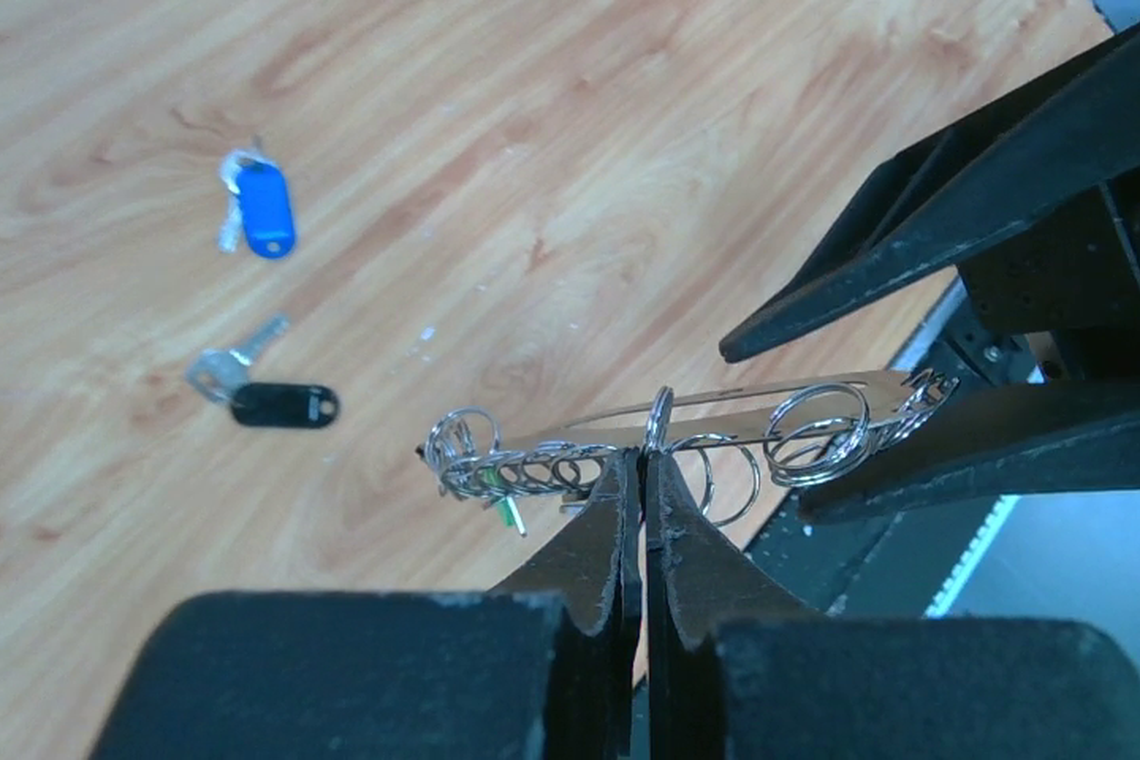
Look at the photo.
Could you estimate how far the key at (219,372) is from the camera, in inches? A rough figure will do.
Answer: Somewhere near 13 inches.
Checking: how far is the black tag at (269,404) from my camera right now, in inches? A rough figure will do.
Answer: Approximately 13 inches.
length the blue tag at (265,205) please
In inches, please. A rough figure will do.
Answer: I'd say 2 inches.
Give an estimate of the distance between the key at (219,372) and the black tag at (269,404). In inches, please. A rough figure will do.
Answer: About 1 inch apart.
